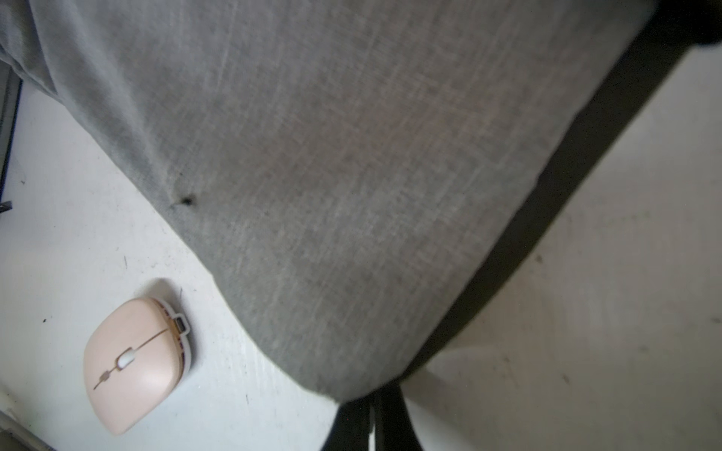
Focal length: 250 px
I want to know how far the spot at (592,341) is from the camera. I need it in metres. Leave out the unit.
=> 0.076
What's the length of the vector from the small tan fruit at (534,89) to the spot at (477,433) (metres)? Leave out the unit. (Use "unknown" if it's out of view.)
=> unknown
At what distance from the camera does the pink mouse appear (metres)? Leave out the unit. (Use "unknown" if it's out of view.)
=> 0.143
